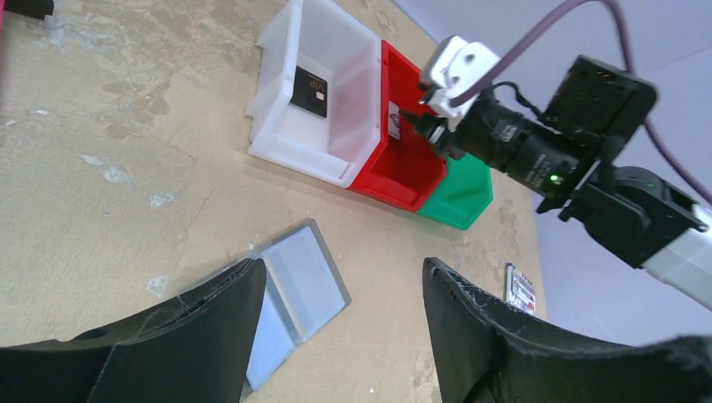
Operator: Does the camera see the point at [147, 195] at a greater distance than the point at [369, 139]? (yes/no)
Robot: no
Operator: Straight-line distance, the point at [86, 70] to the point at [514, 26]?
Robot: 68.8 cm
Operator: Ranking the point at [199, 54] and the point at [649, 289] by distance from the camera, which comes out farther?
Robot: the point at [649, 289]
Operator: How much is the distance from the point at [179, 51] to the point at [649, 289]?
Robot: 84.0 cm
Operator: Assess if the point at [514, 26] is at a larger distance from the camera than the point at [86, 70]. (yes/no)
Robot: yes
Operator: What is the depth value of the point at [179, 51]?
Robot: 33.1 cm
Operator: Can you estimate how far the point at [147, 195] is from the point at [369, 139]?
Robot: 21.0 cm
